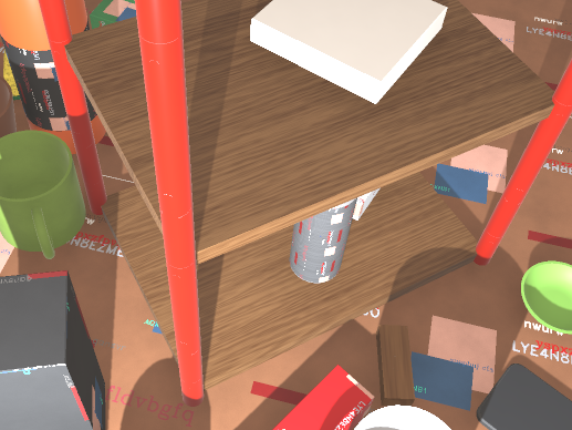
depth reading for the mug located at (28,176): 77.4 centimetres
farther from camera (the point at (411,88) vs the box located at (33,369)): the point at (411,88)
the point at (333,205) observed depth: 52.3 centimetres
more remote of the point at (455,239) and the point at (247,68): the point at (455,239)
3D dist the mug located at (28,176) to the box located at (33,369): 36.4 centimetres
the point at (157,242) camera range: 74.1 centimetres
